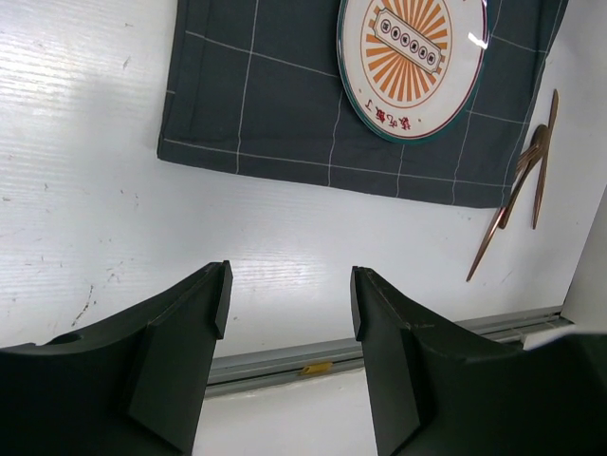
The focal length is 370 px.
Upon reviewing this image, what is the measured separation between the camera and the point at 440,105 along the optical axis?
1.379ft

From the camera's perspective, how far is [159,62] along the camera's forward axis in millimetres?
287

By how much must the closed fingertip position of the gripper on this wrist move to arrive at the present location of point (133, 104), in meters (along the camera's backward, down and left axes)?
(-0.138, -0.115, 0.126)

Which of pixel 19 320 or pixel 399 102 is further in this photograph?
pixel 399 102

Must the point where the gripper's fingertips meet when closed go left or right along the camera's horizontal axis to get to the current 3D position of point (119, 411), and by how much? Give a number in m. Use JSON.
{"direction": "left", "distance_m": 0.028}

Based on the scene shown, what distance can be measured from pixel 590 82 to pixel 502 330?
1.395 feet

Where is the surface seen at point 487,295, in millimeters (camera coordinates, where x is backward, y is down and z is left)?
(-604, 105, -299)

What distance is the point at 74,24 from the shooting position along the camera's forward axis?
0.839 ft

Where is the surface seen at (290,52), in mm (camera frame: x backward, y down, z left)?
(-332, -160, 12)

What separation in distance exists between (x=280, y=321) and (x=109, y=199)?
21.8 cm

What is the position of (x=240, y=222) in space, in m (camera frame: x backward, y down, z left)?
(-0.360, -0.008, 0.061)

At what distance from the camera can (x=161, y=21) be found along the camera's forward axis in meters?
0.279

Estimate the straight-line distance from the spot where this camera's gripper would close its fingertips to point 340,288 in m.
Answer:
0.307

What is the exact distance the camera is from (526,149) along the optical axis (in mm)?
538

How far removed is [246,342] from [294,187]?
17.6 centimetres

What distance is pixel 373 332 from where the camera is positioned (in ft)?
0.366

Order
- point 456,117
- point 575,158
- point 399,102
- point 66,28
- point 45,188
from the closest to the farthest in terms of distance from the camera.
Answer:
point 66,28, point 45,188, point 399,102, point 456,117, point 575,158

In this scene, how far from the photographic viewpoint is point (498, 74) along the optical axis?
1.512 ft

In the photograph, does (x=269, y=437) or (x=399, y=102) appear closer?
(x=399, y=102)

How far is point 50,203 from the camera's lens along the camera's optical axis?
11.07 inches

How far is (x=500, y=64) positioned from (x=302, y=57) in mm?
277

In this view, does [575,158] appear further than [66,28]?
Yes

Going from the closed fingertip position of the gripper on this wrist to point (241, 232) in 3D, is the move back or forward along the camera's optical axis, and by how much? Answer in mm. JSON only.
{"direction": "forward", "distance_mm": 214}

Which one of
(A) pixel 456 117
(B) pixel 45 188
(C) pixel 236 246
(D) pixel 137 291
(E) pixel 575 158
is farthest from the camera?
(E) pixel 575 158

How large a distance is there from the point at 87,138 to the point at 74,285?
0.121 meters

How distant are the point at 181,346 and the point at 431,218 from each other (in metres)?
0.435

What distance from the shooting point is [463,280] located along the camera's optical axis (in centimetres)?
56.0
